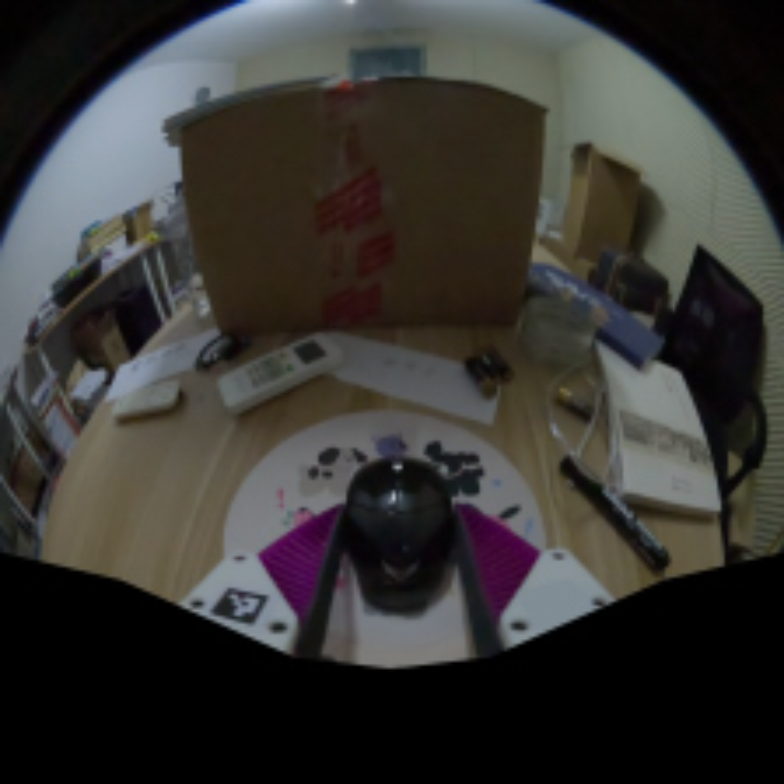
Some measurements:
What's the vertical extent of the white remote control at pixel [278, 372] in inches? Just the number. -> 0.8
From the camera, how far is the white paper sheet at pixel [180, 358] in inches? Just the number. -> 14.1
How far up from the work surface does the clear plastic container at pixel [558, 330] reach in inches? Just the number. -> 2.1
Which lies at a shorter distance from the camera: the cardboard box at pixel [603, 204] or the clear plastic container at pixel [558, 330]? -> clear plastic container
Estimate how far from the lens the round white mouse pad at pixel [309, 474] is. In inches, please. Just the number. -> 9.1
